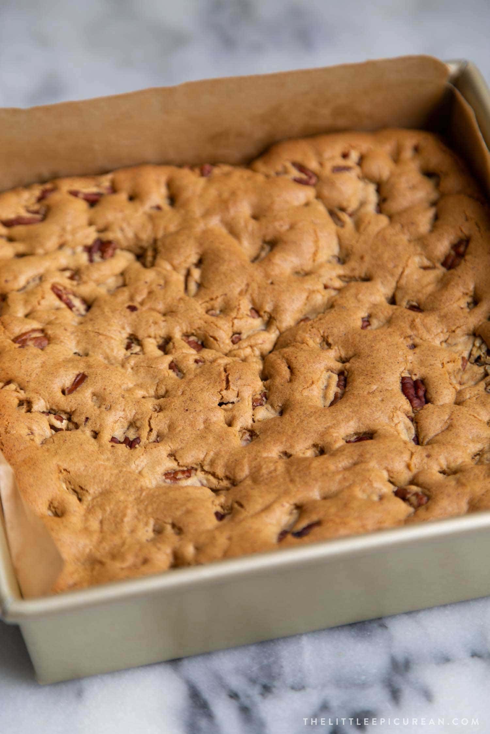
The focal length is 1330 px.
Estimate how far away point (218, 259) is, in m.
0.62
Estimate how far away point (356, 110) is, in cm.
66.6
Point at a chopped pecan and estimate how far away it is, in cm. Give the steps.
Location: (90, 194)
Endpoints: (68, 193), (113, 192)
Apparent size = √((113 - 68)² + (193 - 192)²) = 45 px
Real size ≈ 2.2 cm
Depth = focal length × real size / apparent size = 1330 × 2.2 / 45 = 65.0 cm
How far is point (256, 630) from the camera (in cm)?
54.3
